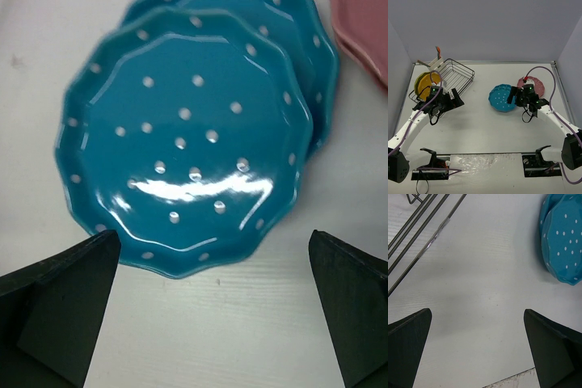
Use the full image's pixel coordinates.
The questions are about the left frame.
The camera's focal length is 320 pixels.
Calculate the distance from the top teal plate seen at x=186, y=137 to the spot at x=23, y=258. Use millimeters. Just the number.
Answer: 236
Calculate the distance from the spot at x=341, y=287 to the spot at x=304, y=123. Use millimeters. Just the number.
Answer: 125
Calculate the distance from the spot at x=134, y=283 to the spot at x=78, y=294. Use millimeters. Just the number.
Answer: 198
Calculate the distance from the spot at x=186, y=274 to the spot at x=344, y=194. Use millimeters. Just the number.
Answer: 131
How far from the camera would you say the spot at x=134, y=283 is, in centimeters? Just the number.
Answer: 30.0
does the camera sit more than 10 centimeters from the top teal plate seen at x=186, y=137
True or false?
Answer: true
